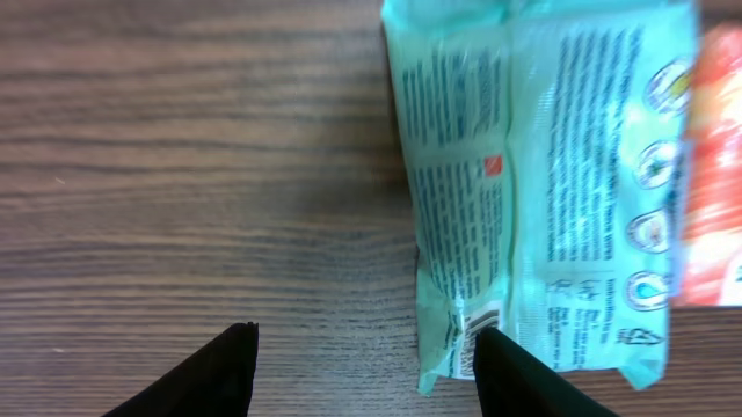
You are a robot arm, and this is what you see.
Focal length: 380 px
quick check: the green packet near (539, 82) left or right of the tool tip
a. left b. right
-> b. right
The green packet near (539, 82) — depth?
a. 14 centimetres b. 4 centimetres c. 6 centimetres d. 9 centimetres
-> d. 9 centimetres
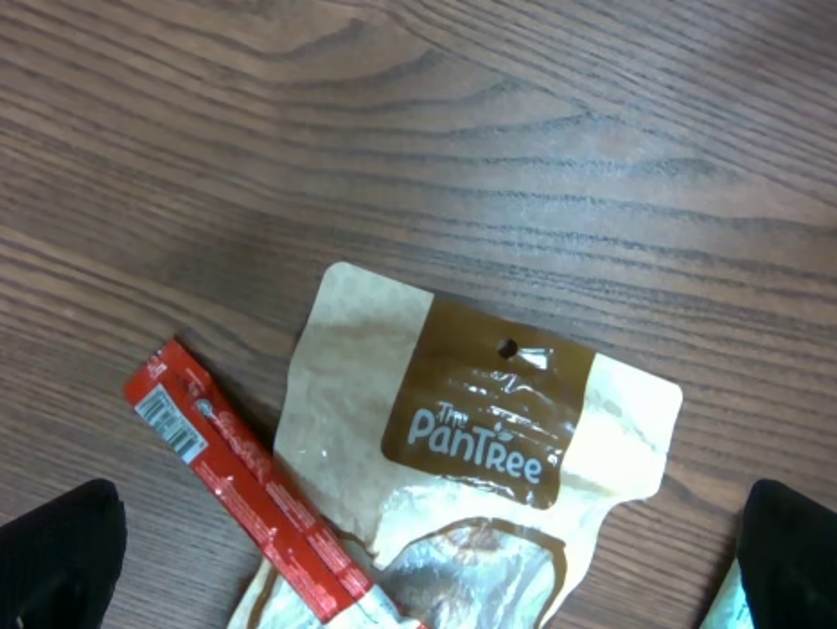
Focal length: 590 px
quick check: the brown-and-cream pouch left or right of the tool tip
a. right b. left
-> a. right
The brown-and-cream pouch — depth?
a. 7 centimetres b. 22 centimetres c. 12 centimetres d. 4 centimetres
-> b. 22 centimetres
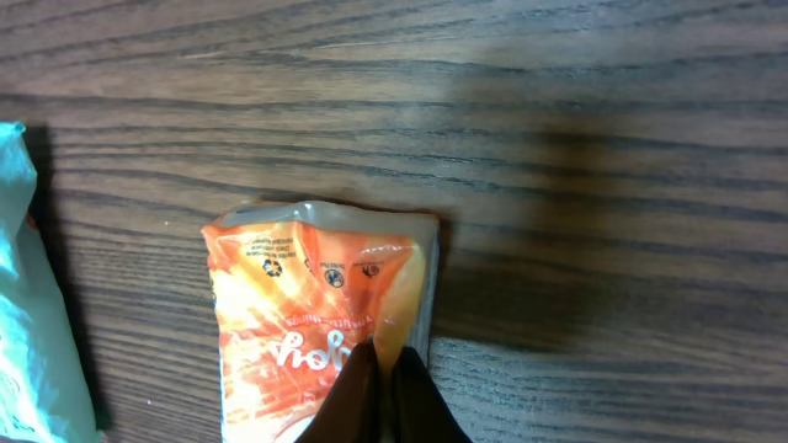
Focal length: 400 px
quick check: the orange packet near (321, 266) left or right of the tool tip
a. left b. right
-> a. left
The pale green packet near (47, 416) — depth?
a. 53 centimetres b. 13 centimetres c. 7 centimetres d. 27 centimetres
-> b. 13 centimetres
